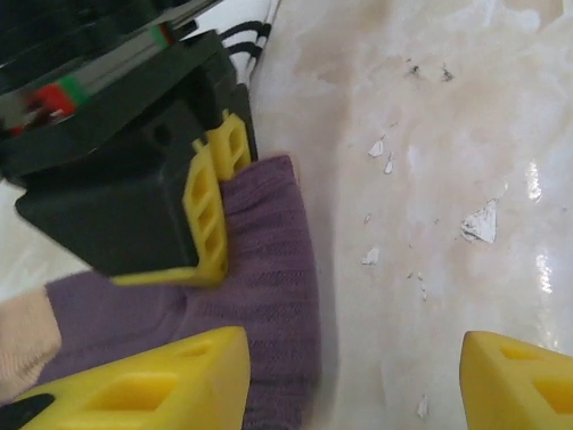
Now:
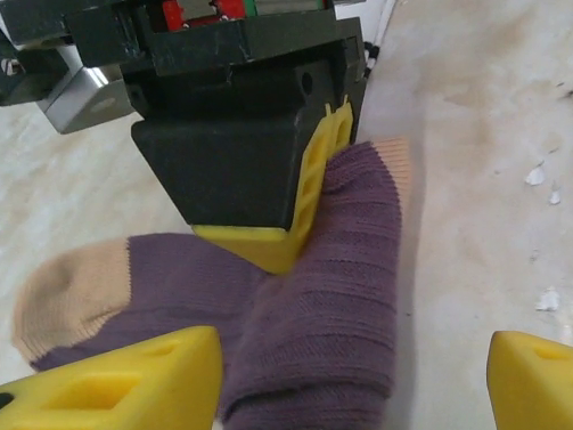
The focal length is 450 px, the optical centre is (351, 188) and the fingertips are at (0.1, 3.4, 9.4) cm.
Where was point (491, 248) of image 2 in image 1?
[337, 213]
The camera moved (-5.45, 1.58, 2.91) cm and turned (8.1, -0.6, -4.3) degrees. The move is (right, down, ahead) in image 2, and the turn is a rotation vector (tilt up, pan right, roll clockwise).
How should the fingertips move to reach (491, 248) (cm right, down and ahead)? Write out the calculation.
Same point in image 1: (337, 213)
Lens distortion: small
With the camera's turn undone = (337, 213) rotated by (-8.1, 0.6, 4.3) degrees = (337, 277)
Parallax in x = 337 - 491 = -154 px
Pixels from centre = 337 - 351 = -14 px
Depth = (focal length × move right - pixels from centre × move ahead) / parallax = (450 × (-5.45) - (-14) × 2.91) / (-154) = (-2452.5 - (-40.74)) / (-154) = -2411.76 / (-154) = 15.7 cm
Right of the camera = (x - centre x) × depth / focal length = (491 - 351) × 15.7 / 450 = 4.9 cm
Down from the camera = (y - centre y) × depth / focal length = (248 - 188) × 15.7 / 450 = 2.1 cm
Offset = (right, down, depth) - fingertips = (4.9, 2.1, 15.7) - (0.1, 3.4, 9.4) = (4.8, -1.3, 6.3) cm
Between the fingers? no
